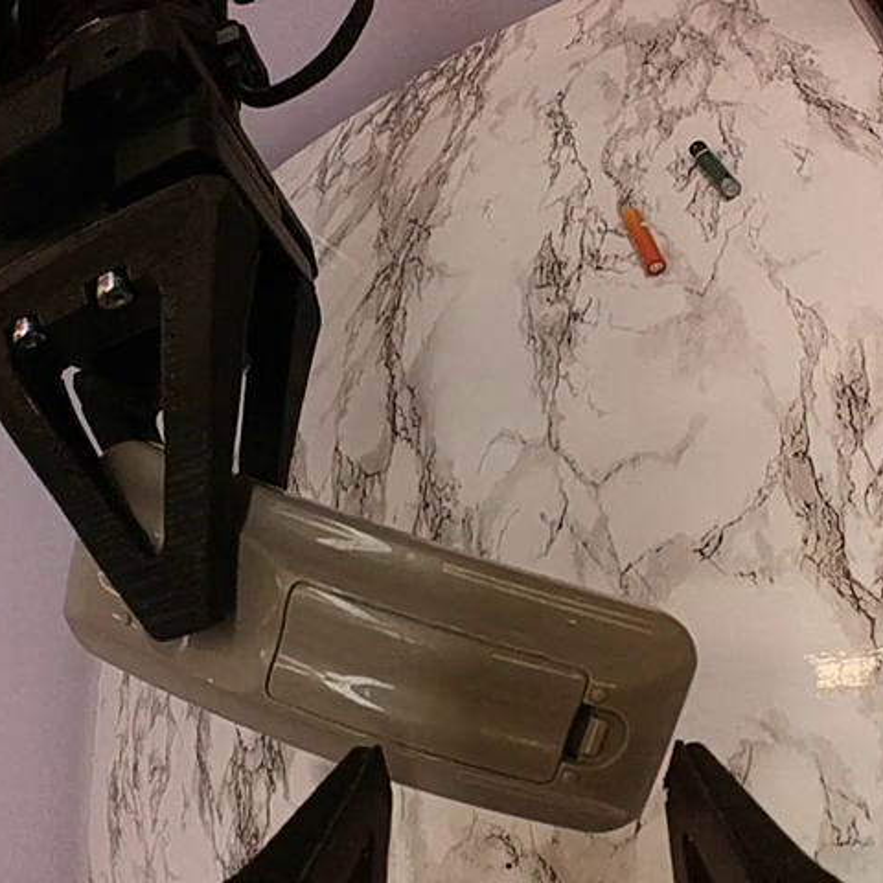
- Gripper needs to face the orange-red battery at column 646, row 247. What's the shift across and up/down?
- Right: 0.059 m, up: 0.062 m.
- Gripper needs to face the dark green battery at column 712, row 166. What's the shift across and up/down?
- Right: 0.094 m, up: 0.105 m.
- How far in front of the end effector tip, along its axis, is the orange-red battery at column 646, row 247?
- Approximately 0.239 m.
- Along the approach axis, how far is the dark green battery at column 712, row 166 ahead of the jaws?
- Approximately 0.252 m.
